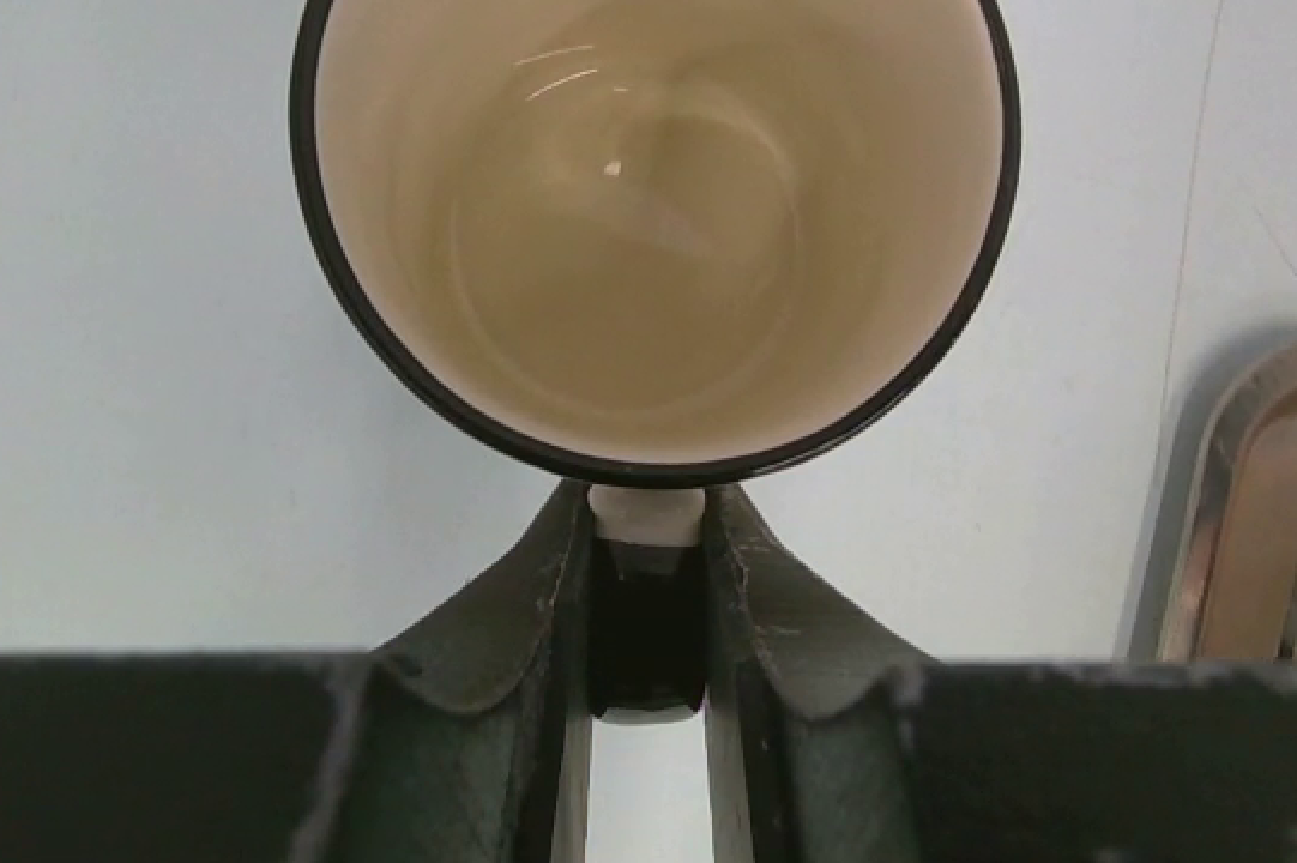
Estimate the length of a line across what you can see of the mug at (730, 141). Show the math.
Actual size ≈ 8.8 cm
Endpoints: (293, 141), (1017, 141)
Size in the image = 1017 − 293 = 724 px
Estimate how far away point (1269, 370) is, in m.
0.24
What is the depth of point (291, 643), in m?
0.22
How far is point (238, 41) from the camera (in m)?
0.22
